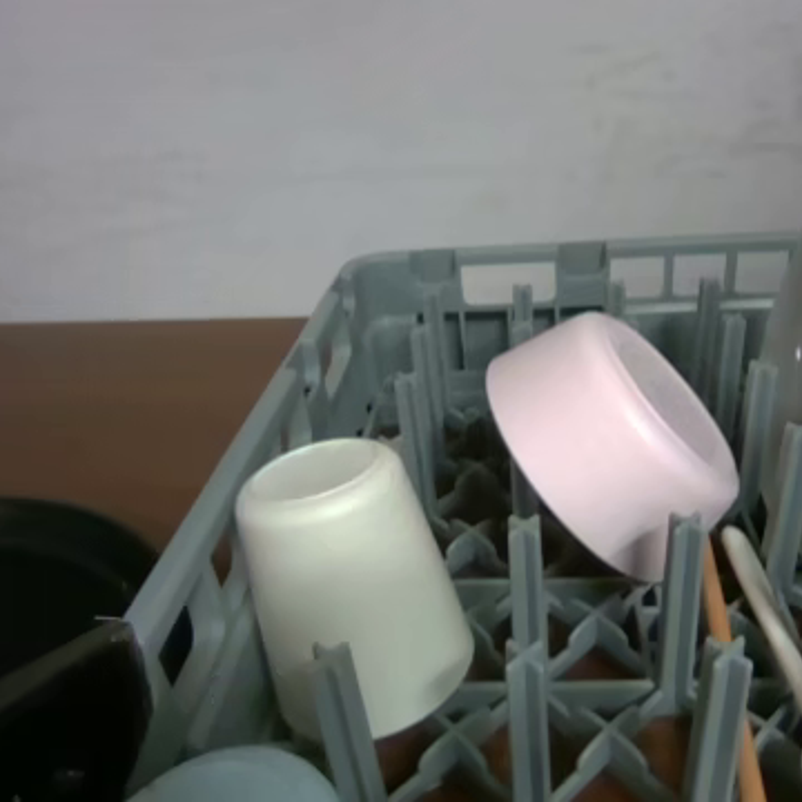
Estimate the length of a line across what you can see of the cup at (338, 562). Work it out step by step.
Real size ≈ 10.0 cm
Endpoints: (300, 448), (395, 731)
Size in the image = √((395 - 300)² + (731 - 448)²) = 299 px
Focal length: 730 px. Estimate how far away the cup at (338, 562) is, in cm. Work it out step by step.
Distance from the camera = focal length × real size / size in the image = 730 × 10.0 / 299 = 24.4 cm
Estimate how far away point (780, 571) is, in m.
0.30
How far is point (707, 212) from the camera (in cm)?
56.7
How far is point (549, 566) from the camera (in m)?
0.33
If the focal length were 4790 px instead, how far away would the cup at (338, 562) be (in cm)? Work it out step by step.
Distance from the camera = focal length × real size / size in the image = 4790 × 10.0 / 299 = 160.2 cm
